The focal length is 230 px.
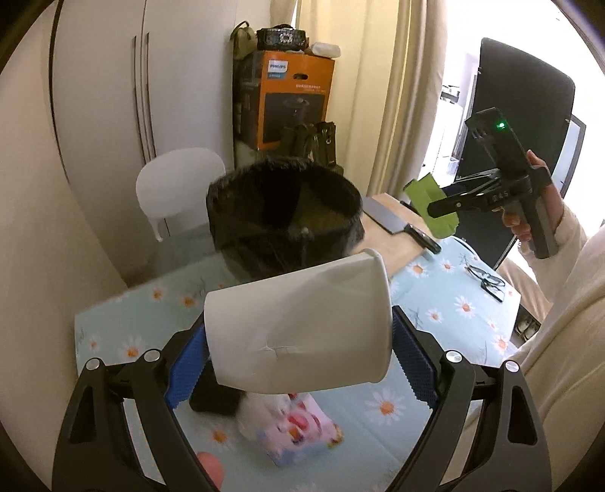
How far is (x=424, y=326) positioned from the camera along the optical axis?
15.22 inches

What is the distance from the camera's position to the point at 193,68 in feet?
2.697

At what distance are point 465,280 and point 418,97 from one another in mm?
738

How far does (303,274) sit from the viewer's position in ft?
0.344

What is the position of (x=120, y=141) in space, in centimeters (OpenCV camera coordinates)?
(-90.2, -52.0, 80.5)

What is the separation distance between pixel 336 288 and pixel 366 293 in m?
0.013

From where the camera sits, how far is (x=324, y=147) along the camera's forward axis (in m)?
1.084

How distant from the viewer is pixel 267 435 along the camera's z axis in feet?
0.647

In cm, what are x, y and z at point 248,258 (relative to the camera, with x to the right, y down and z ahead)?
(-6.1, 1.4, 26.1)

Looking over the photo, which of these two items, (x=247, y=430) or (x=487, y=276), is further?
(x=487, y=276)

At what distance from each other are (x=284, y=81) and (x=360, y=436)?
125.7 cm

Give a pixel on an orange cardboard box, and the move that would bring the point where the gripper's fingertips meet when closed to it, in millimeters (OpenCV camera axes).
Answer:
(295, 98), offset (-33, -780, 876)

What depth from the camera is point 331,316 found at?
0.096 metres

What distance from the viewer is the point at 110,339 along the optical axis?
11.63 inches

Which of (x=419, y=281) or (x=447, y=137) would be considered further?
(x=447, y=137)

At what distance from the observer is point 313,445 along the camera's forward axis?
0.650ft

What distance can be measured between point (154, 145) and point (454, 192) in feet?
4.179

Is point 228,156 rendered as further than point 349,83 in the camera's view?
Yes

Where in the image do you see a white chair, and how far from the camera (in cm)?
(178, 185), 86.6 cm
